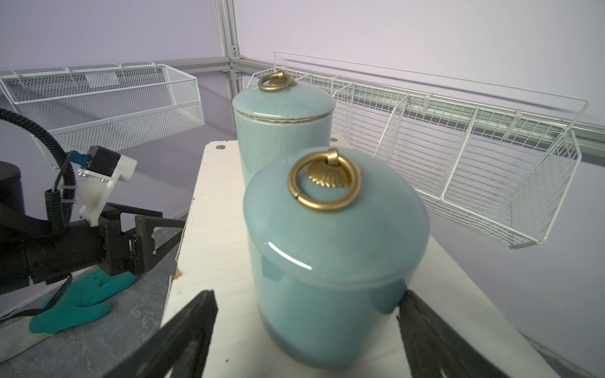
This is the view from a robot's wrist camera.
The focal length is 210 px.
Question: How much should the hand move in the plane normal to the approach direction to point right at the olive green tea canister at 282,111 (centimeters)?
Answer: Move 1.6 cm left and 6.5 cm up.

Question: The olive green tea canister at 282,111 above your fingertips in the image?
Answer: Yes.

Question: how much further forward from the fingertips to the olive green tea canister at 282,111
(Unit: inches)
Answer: About 3.3 in along the axis.

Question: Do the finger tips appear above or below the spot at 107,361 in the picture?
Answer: In the picture, the finger tips are above the spot at 107,361.

